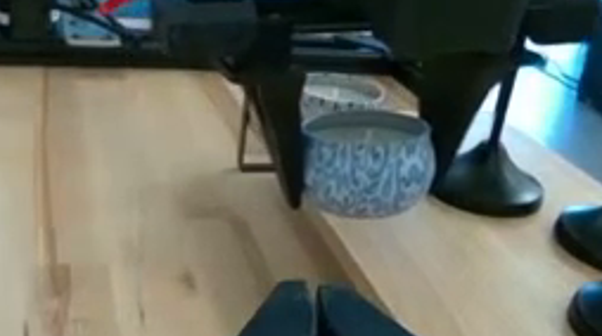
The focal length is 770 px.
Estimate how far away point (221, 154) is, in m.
0.57
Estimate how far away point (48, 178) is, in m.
0.51
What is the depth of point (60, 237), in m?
0.44
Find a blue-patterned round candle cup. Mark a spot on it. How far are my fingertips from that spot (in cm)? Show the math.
Where the fingertips would meet: pixel (333, 328), depth: about 10.9 cm
Blue-patterned round candle cup: pixel (361, 159), depth: about 31.8 cm
Ahead = object depth - fingertip depth = 31.8 - 10.9 = 20.9 cm
Right of the fingertips: about 3.2 cm
Down from the fingertips: about -3.4 cm
Straight-line distance = sqrt(ahead^2 + right^2 + down^2) = sqrt(20.9^2 + 3.2^2 + (-3.4)^2) = 21.4 cm
